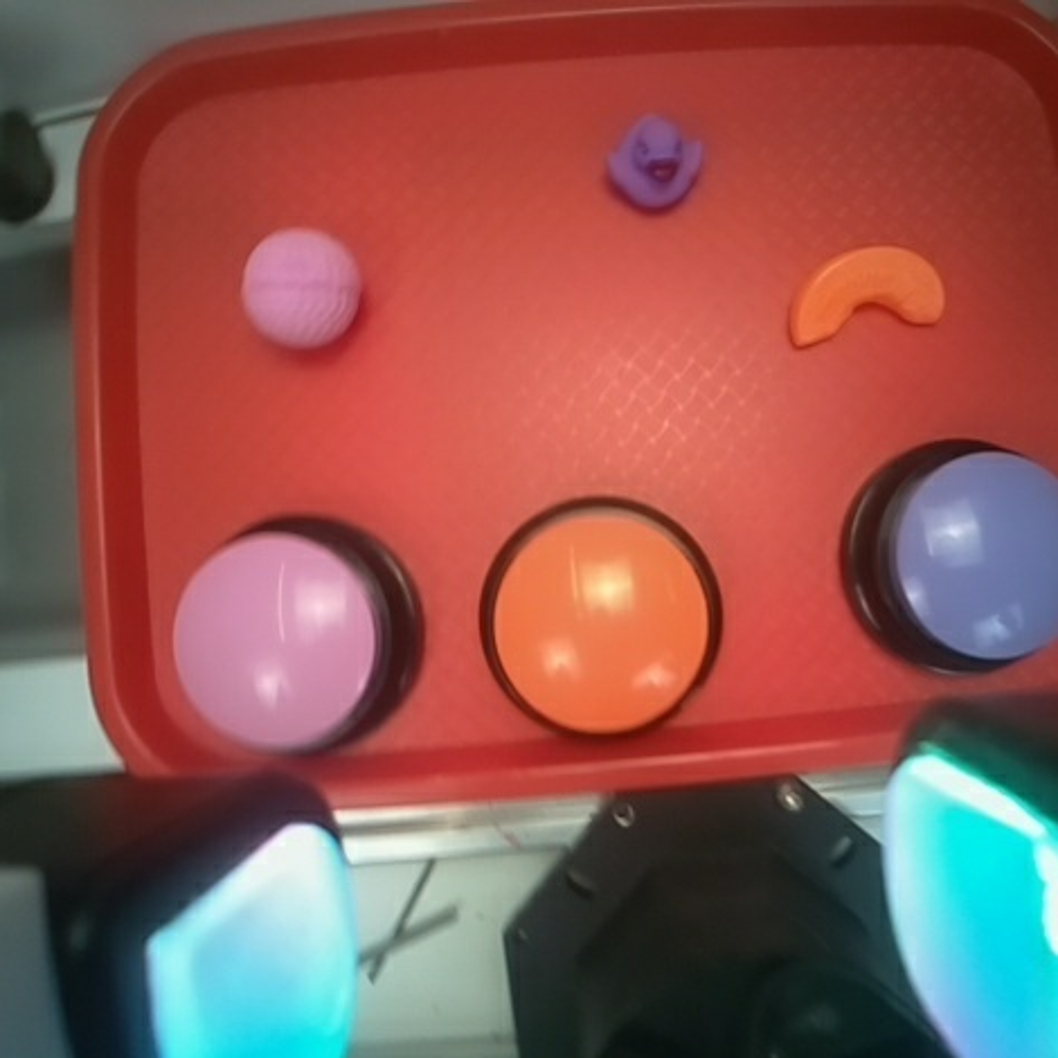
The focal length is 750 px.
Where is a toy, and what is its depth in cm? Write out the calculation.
Location: (651, 167)
Edge pixels: (630, 198), (681, 132)
Span in the image = sqrt((681 - 630)^2 + (198 - 132)^2) = 83 px
Physical span: about 3.0 cm
Depth = focal length * physical span / span in the image = 750 * 3.0 / 83 = 27.1 cm
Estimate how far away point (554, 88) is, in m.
0.296
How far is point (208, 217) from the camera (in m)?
0.290
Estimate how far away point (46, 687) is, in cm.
28.9
